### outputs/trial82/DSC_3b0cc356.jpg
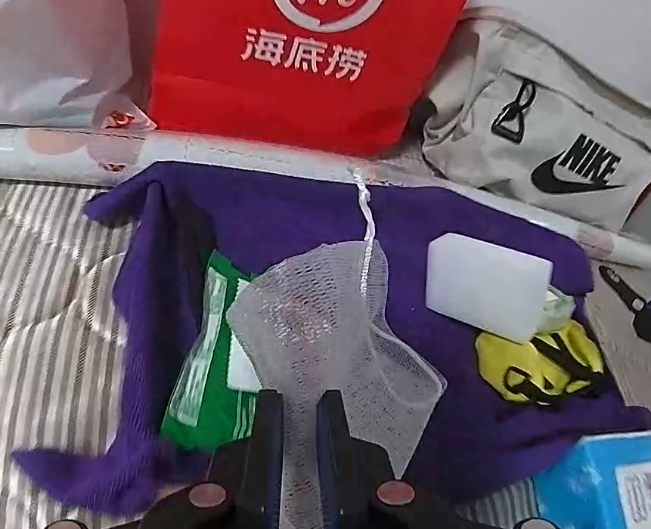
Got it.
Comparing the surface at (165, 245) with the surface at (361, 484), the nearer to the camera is the surface at (361, 484).
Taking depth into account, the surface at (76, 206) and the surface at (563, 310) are 34.9 cm apart.
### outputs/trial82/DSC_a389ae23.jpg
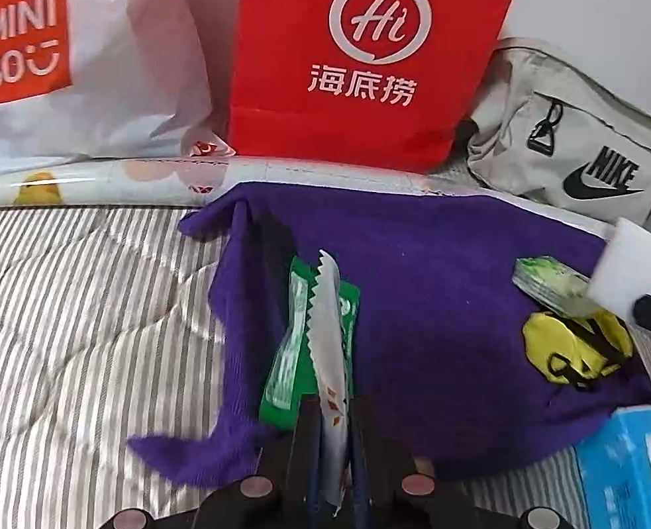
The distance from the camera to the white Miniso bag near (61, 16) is 19.2 cm.
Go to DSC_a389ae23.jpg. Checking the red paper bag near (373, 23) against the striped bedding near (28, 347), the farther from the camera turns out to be the red paper bag.
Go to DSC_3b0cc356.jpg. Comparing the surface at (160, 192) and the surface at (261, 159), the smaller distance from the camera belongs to the surface at (160, 192).
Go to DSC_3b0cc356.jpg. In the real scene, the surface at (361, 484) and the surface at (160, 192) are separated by 22.8 cm, point to point.
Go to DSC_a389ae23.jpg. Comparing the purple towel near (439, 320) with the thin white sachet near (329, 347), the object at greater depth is the purple towel.
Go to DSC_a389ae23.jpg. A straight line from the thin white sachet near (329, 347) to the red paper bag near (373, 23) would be 28.5 cm long.
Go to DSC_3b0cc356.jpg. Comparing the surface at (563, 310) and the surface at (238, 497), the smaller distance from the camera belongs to the surface at (238, 497).
